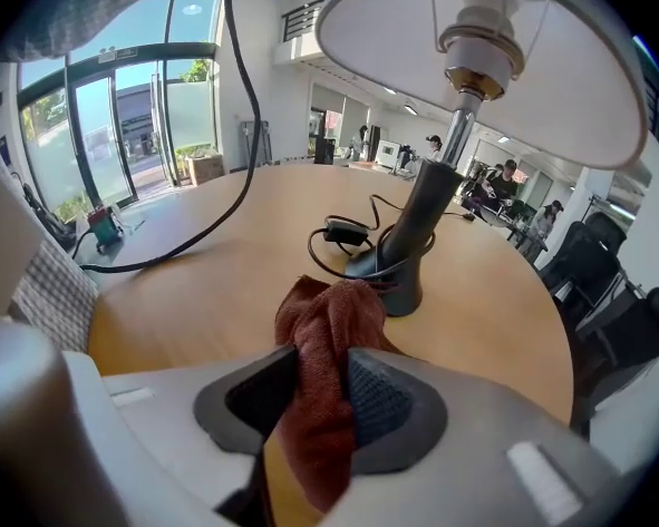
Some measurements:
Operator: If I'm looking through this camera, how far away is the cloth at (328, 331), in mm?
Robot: 98
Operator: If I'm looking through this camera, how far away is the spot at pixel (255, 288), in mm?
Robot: 169
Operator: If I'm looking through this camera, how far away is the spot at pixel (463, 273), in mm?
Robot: 236
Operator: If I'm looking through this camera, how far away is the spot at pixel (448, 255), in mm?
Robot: 269
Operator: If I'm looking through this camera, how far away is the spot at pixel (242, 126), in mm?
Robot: 2488
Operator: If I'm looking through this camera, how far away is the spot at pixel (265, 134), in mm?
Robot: 2906
